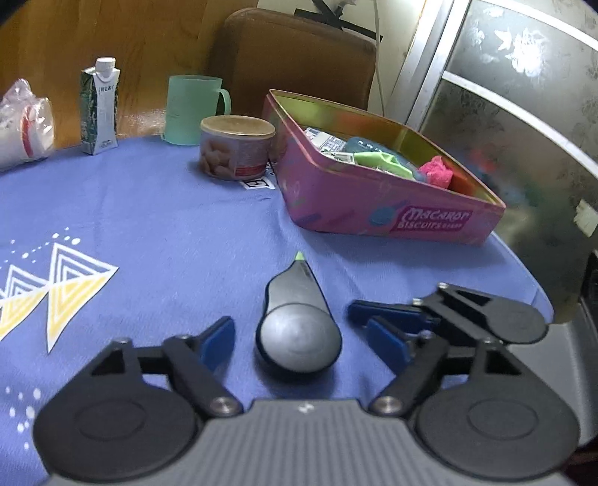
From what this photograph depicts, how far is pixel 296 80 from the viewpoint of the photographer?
0.440 meters

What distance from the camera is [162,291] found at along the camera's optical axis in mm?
158

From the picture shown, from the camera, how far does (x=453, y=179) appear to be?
413 millimetres

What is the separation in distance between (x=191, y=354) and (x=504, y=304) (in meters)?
0.180

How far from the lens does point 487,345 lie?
8.3 centimetres

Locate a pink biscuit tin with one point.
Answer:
[373,194]

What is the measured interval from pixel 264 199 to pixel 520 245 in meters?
0.562

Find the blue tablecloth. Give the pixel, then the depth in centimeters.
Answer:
(168, 224), 20.4 centimeters

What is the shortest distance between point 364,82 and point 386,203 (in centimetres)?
43.5

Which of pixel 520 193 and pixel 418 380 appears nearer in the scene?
pixel 418 380

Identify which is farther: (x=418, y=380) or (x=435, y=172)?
(x=435, y=172)

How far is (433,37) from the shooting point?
478mm

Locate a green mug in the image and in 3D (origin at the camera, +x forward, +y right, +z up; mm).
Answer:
(192,108), at (315, -153, 199)

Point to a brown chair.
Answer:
(299, 60)

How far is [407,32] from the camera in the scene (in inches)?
19.17

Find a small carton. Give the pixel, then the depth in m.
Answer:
(100,106), 0.242 m

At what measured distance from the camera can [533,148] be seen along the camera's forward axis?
40.3 centimetres

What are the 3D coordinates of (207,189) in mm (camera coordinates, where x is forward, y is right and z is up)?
(255, -96, 66)

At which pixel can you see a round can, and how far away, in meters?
(235, 148), 0.255 meters

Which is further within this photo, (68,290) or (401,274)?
(401,274)

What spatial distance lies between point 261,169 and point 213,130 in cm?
7.0

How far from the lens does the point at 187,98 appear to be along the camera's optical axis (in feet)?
0.991

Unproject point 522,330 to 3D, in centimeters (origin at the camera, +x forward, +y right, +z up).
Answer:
(12.5, 12.8, -4.3)
